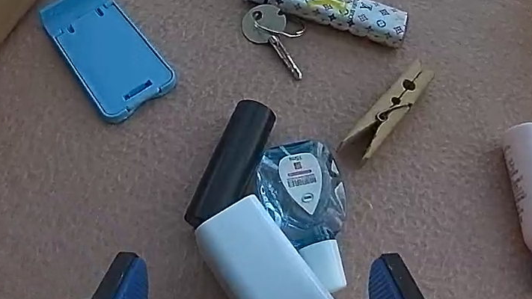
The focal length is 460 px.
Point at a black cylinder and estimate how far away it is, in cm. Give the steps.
Position in the image: (229, 158)
Edges: (210, 157), (251, 176)
Apparent span = sqrt((251 - 210)^2 + (176 - 157)^2) = 45 px
Real span ≈ 1.6 cm
Distance from the camera = focal length * real span / apparent span = 460 * 1.6 / 45 = 16.4 cm
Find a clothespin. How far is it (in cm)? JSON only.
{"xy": [393, 110], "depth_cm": 18.3}
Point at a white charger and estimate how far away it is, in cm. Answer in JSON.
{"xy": [266, 282], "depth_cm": 12.5}
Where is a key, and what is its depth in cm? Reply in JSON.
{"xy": [274, 31], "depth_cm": 20.2}
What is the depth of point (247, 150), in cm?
16.9
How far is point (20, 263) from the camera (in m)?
0.16
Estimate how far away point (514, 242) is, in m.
0.17
